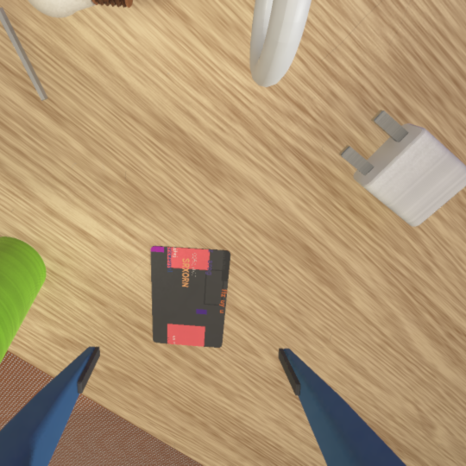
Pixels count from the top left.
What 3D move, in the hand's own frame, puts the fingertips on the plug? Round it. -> 11 centimetres to the right, 9 centimetres up and 2 centimetres forward from the fingertips.
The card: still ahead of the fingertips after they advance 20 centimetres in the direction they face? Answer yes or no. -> No
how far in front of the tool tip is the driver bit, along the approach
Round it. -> Still 4 centimetres.
